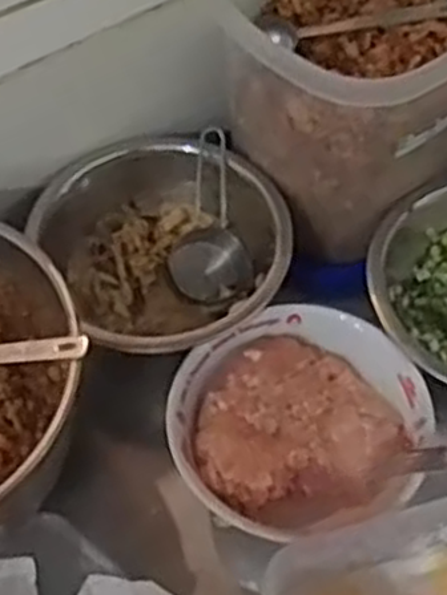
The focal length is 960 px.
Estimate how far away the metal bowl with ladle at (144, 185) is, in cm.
63.2
